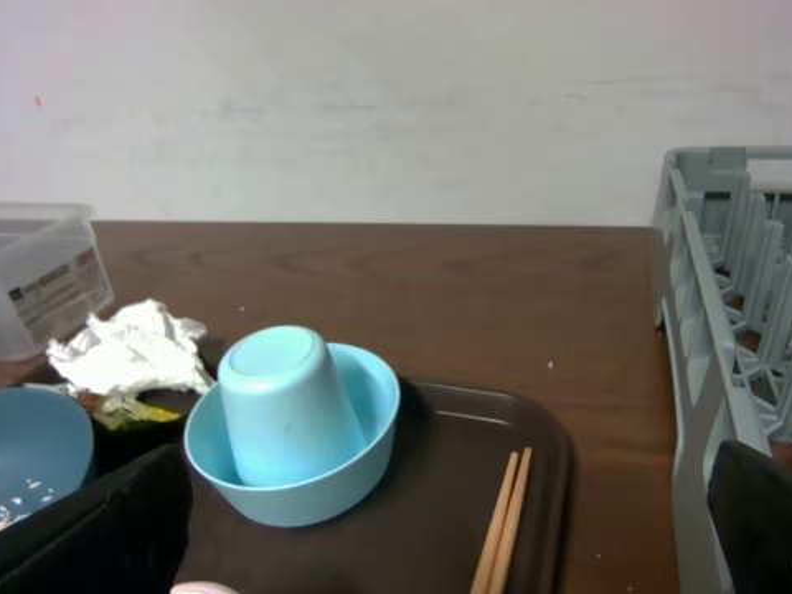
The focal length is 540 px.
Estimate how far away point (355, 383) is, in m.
0.330
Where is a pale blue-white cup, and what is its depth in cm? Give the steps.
Pixel: (294, 426)
Edge pixels: (252, 335), (310, 477)
Size in the image = √((310 - 252)² + (477 - 335)²) = 153 px
Real size ≈ 8.1 cm
Depth = focal length · real size / size in the image = 540 · 8.1 / 153 = 28.6 cm
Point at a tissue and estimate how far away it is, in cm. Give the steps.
Pixel: (129, 355)
Edge pixels: (46, 352), (195, 345)
Size in the image = √((195 - 46)² + (352 - 345)²) = 149 px
Real size ≈ 11.0 cm
Depth = focal length · real size / size in the image = 540 · 11.0 / 149 = 39.9 cm
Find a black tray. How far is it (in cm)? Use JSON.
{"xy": [400, 545], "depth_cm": 27.4}
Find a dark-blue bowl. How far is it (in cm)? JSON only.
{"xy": [4, 439], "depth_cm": 34.5}
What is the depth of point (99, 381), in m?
0.380
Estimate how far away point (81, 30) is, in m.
0.616
